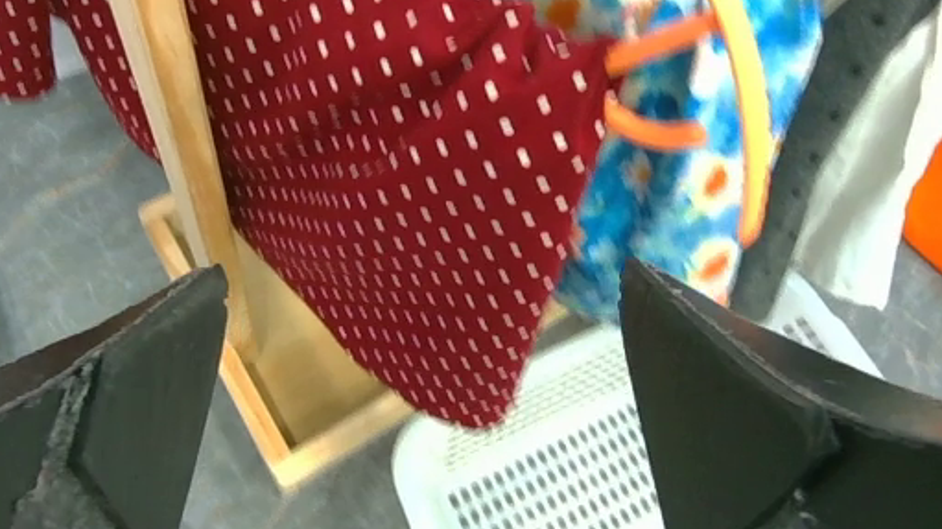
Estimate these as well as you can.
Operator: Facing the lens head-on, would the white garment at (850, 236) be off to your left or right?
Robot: left
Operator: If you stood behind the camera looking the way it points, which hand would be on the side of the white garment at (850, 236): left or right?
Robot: right
